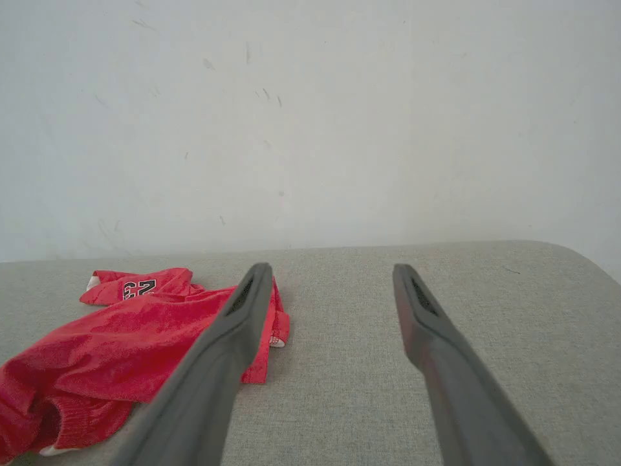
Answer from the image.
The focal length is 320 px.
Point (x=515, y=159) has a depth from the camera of 19 in.
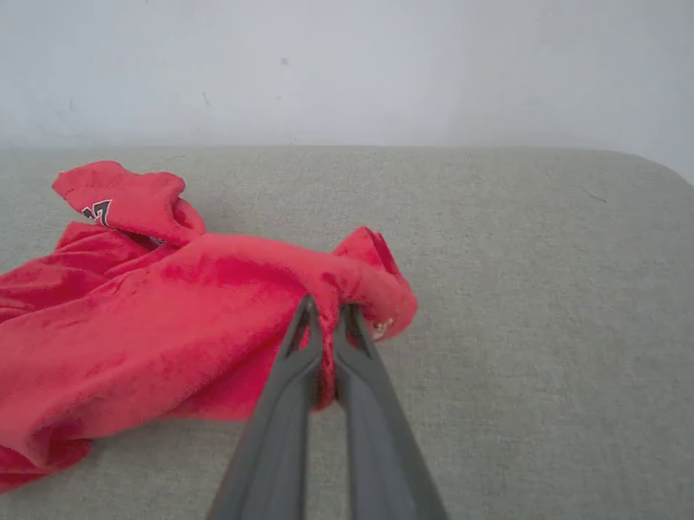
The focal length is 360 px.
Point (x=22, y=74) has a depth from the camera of 19 in.
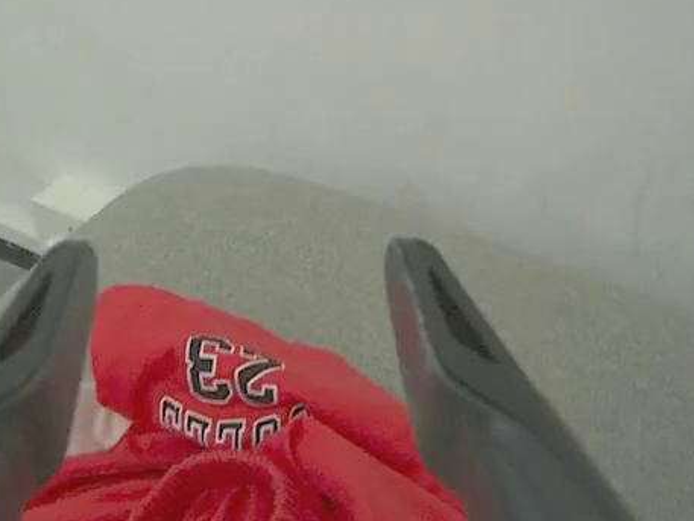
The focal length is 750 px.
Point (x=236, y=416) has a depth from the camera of 10 in.
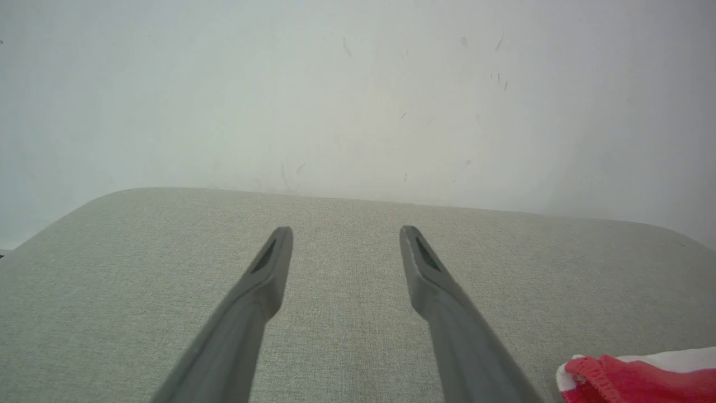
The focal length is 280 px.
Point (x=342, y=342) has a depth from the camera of 9 in.
